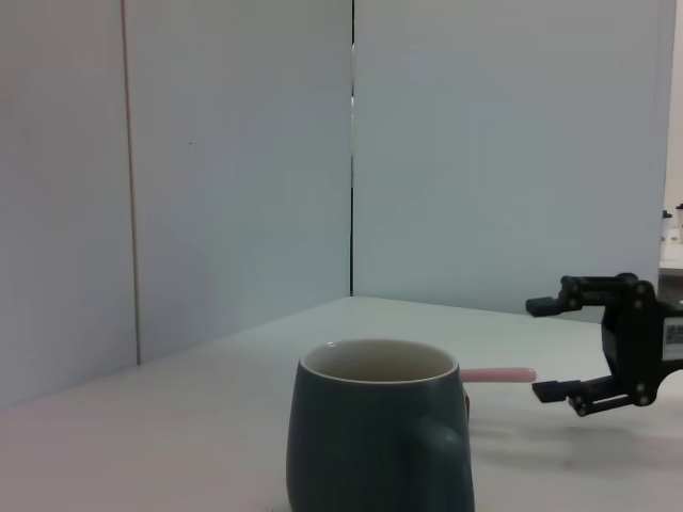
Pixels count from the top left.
Q: Camera-to-spot at pixel (199,284) range?
A: 685 mm
Q: Which of the spot at pixel (104,233) and the spot at pixel (229,332) is at the greater distance from the camera?
A: the spot at pixel (229,332)
Q: How much distance separates the camera from the spot at pixel (402,59)?
A: 904 mm
